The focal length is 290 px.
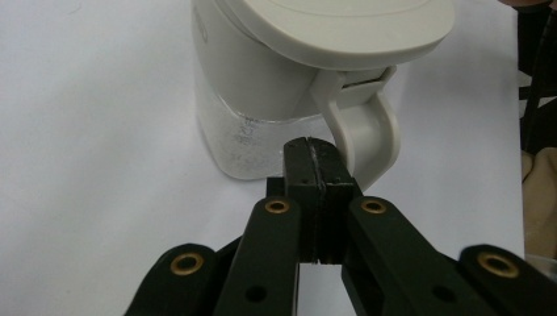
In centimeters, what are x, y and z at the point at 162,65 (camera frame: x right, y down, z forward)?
(-7.9, -6.3, 19.2)

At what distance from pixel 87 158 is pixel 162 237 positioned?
6.1 cm

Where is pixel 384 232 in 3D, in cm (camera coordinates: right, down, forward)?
(2.4, 1.7, 6.4)

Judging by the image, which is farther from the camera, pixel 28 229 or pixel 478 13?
pixel 478 13

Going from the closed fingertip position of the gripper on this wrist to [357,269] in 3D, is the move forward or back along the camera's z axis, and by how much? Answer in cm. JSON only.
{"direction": "back", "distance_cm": 3.5}

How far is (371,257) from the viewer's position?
6.2cm

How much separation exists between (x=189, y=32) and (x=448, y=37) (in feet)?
0.807

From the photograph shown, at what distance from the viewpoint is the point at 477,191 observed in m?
0.210

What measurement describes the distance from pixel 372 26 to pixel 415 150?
0.526ft

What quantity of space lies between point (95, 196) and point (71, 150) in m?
0.031

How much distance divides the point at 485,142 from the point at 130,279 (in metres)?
0.269

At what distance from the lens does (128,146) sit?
0.536 feet

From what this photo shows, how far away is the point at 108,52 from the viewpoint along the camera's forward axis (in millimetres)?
187

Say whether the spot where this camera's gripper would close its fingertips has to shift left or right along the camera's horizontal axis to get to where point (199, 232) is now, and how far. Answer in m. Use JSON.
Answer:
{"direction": "left", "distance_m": 0.052}

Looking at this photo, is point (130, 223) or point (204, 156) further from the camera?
point (204, 156)

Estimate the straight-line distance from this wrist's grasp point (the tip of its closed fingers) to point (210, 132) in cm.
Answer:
7.0

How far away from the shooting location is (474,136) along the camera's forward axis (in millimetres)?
233

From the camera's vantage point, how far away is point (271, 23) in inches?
2.64

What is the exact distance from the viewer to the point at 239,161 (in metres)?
0.149

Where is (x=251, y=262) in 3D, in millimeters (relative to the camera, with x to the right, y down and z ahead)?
(-5, 21, 56)

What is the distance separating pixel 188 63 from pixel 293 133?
0.122 meters

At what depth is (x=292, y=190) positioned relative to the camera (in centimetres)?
8.0

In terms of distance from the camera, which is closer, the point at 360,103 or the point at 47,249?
the point at 360,103

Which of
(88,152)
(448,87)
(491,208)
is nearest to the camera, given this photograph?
(88,152)

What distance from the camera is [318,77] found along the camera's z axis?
0.081 m

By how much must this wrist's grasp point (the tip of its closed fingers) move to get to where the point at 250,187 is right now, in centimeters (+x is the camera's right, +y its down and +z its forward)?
(-2.7, 1.6, 5.8)

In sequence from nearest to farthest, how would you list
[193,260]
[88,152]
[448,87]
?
[193,260], [88,152], [448,87]
